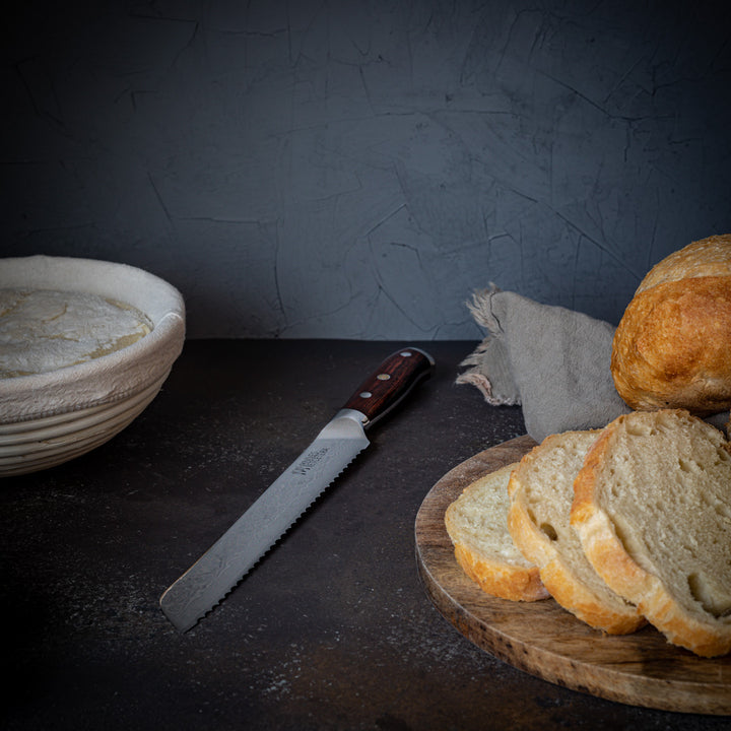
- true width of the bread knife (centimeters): 3.2
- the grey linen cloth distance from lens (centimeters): 100.4
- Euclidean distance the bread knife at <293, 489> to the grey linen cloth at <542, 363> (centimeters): 25.5
